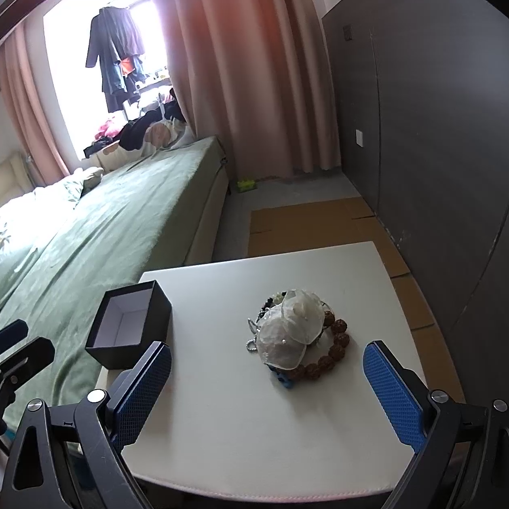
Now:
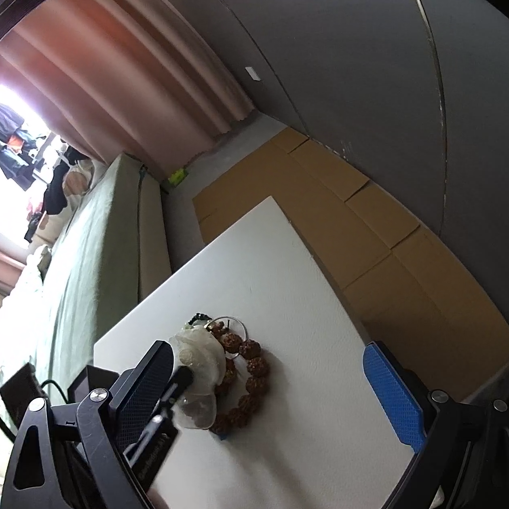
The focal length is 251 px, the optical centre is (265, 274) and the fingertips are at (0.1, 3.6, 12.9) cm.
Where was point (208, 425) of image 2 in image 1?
[290, 368]
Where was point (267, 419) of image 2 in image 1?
[334, 380]
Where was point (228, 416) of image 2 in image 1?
[306, 368]
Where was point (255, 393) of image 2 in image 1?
[335, 356]
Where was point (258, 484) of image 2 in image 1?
[305, 431]
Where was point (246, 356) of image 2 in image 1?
[336, 330]
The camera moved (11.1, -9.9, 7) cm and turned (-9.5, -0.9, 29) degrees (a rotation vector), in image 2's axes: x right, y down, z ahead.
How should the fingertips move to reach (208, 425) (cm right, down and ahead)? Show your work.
Match in image 1: (290, 368)
Lens distortion: too large to triangulate
Depth ~ 18.2 cm
Right of the camera ~ -4.9 cm
Down from the camera ~ 12.9 cm
Offset = (right, down, depth) - fingertips = (-4.9, 12.9, 18.2) - (0.1, 3.6, 12.9) = (-5.0, 9.3, 5.3) cm
Between the fingers? no
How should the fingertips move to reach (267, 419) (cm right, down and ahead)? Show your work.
Match in image 1: (334, 380)
Lens distortion: too large to triangulate
Depth ~ 18.5 cm
Right of the camera ~ 0.1 cm
Down from the camera ~ 12.1 cm
Offset = (right, down, depth) - fingertips = (0.1, 12.1, 18.5) - (0.1, 3.6, 12.9) = (0.0, 8.5, 5.6) cm
Between the fingers? no
